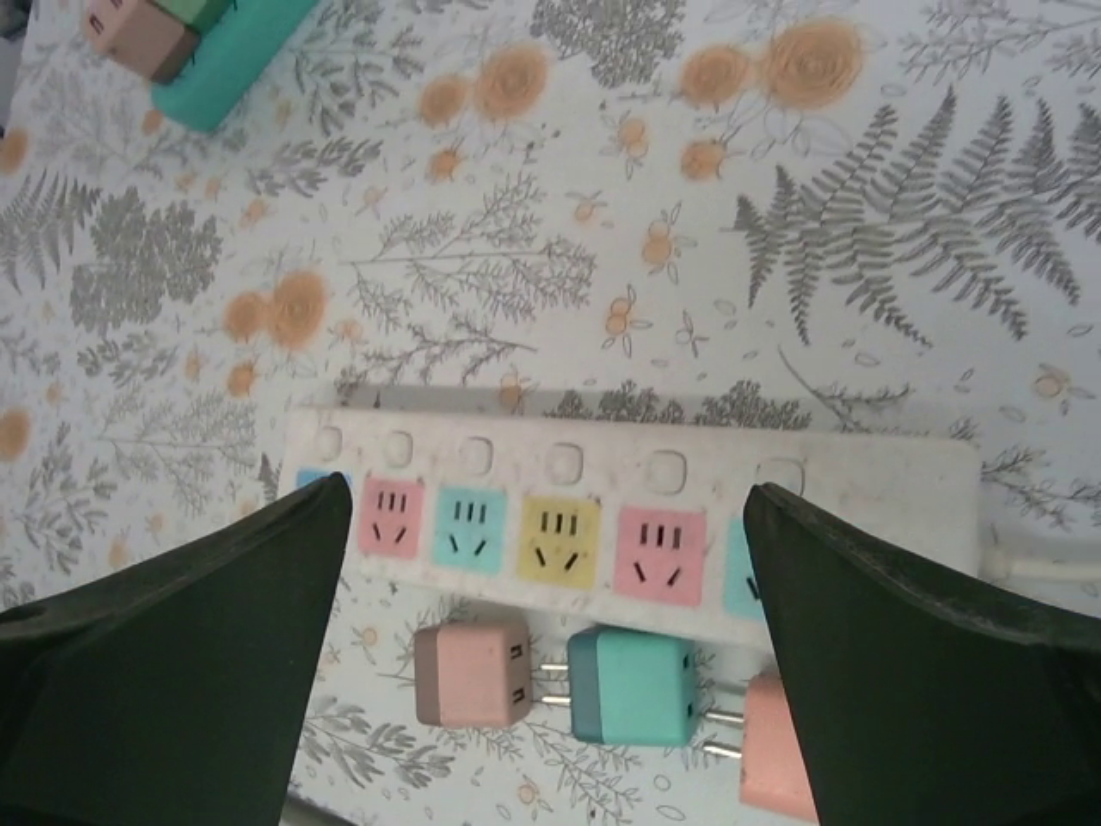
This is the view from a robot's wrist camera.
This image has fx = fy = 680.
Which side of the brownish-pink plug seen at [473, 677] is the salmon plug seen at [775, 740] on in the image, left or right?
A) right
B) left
A) right

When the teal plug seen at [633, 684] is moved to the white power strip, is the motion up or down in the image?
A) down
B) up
B) up

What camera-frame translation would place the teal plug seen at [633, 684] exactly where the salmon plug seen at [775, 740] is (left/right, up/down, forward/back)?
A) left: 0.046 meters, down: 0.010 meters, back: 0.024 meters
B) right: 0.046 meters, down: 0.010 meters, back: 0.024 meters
B) right: 0.046 meters, down: 0.010 meters, back: 0.024 meters

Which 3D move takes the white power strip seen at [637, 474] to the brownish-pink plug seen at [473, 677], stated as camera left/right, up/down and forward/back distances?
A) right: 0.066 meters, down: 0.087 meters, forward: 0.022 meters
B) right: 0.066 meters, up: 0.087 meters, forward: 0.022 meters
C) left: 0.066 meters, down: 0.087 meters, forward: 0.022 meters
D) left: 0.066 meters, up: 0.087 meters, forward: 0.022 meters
C) left: 0.066 meters, down: 0.087 meters, forward: 0.022 meters

